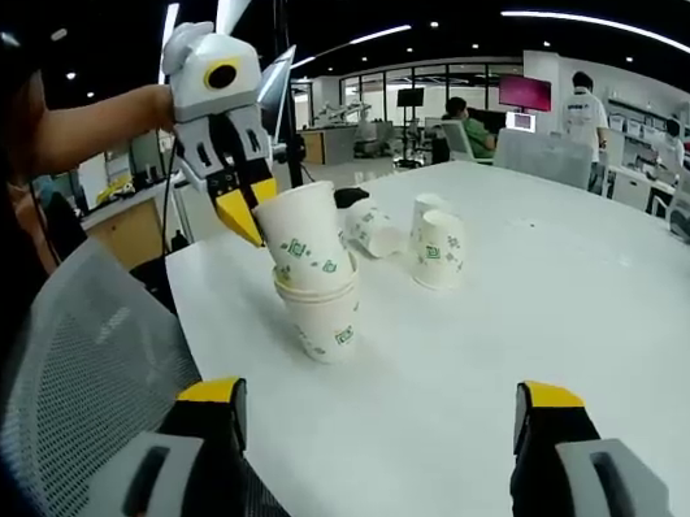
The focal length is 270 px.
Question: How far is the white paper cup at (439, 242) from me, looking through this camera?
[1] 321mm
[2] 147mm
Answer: 1

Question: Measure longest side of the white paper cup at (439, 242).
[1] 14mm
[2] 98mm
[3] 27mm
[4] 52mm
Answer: 2

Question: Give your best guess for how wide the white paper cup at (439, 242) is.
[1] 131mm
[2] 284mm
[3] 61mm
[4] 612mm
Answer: 3

